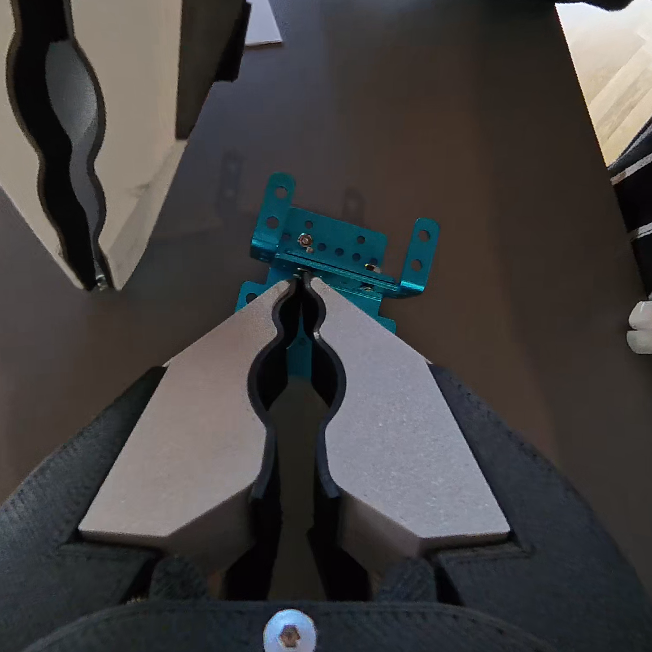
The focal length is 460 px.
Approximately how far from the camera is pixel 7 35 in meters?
0.103

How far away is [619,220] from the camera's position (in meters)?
0.213

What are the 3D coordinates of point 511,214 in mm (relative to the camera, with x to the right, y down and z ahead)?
(81, -49, 204)

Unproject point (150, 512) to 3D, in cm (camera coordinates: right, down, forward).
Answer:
(-2.6, 2.8, 6.7)

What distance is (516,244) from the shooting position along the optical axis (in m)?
0.200

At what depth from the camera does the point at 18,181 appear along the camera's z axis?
0.124 metres

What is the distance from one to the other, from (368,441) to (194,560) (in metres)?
0.033

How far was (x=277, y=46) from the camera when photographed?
21.6 centimetres

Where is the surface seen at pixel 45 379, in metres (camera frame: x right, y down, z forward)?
(-0.095, 0.018, 0.150)

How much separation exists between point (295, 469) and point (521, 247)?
5.23 inches

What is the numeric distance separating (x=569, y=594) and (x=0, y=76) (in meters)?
0.155

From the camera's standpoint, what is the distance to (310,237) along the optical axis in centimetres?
15.3

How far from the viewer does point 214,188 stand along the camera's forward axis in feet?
0.606

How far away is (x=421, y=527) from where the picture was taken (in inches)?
2.60

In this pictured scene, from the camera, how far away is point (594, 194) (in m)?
0.216
